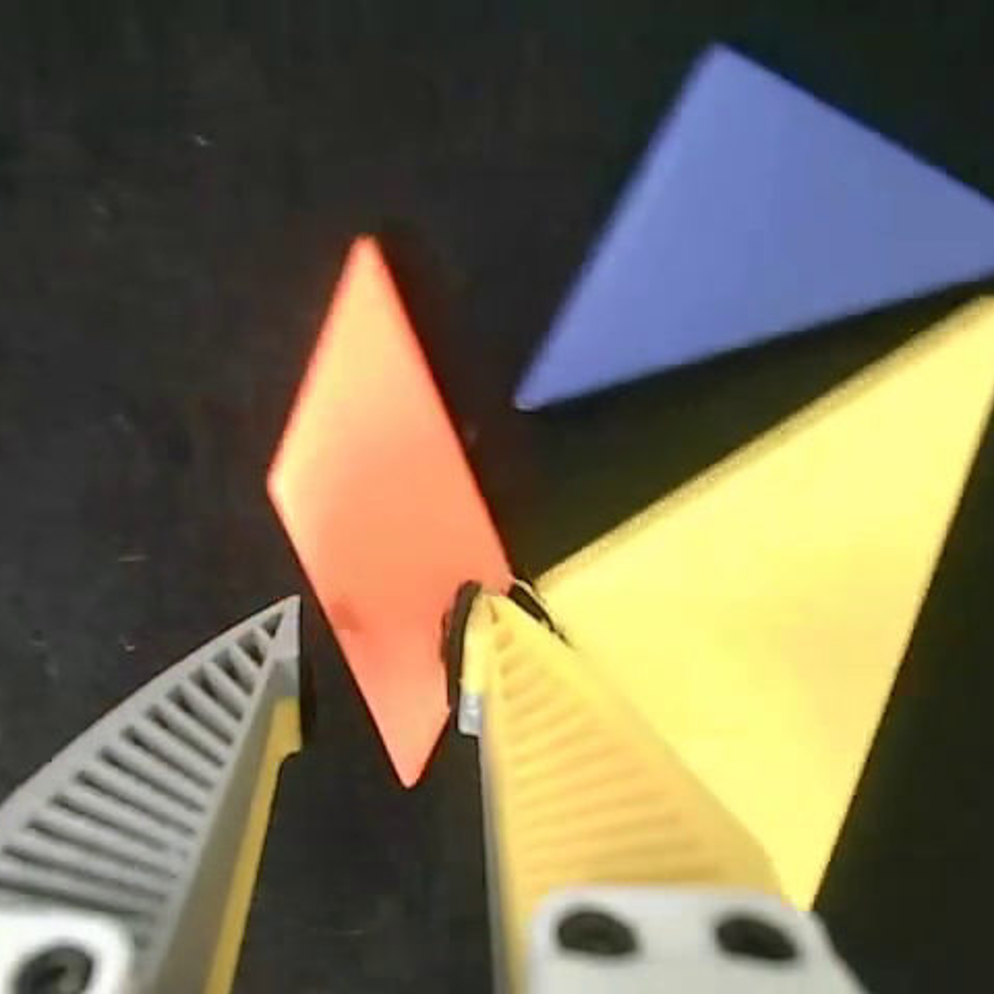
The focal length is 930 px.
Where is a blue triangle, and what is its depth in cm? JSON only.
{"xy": [756, 218], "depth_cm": 12.2}
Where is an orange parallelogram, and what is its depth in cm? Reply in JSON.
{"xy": [373, 487], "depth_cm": 13.4}
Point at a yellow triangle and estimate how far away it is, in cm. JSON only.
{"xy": [777, 601], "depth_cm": 13.6}
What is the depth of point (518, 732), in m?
0.10
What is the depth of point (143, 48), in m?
0.12
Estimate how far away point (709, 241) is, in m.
0.12
